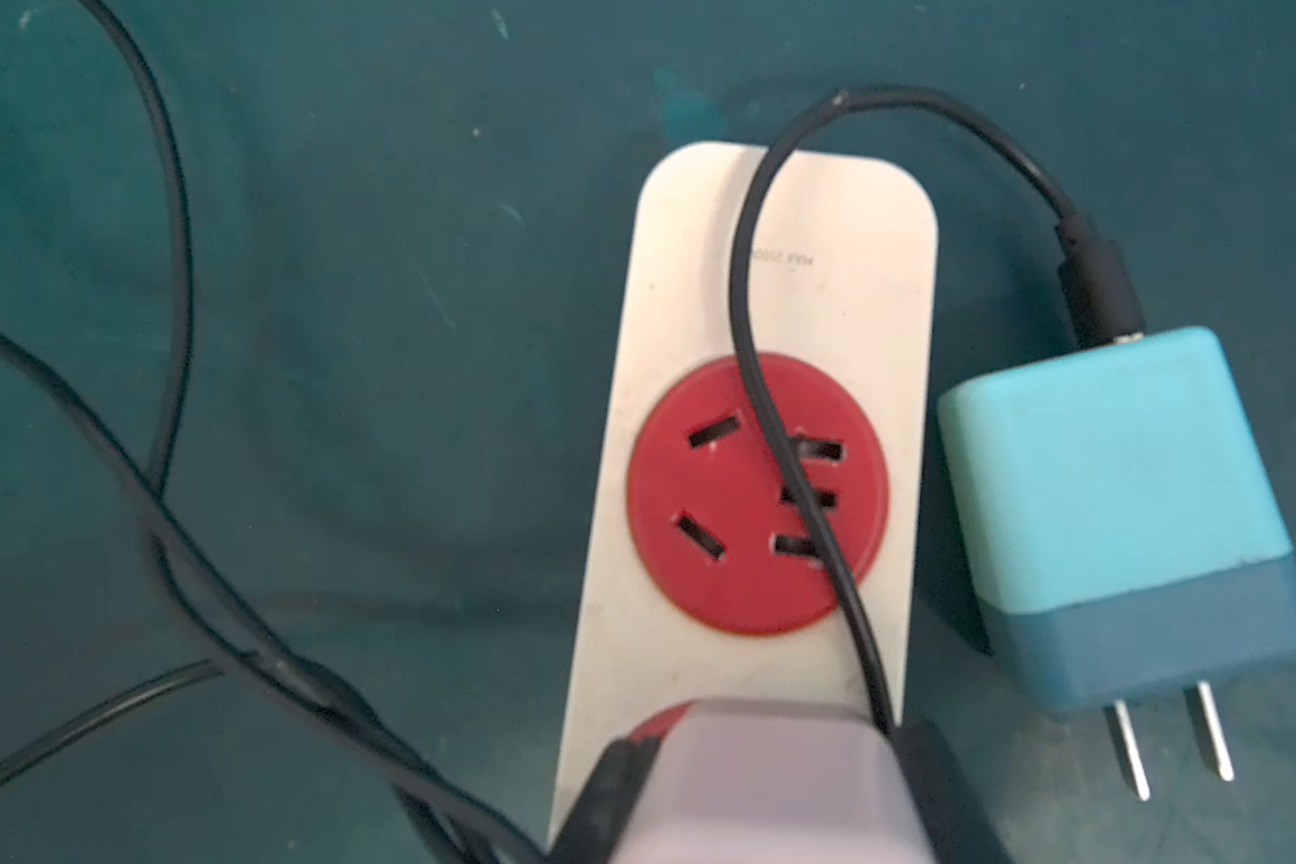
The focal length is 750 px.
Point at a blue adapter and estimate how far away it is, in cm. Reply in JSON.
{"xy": [1121, 518], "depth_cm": 10.8}
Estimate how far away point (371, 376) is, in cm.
14.3
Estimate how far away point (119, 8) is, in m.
0.16
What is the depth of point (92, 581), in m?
0.14
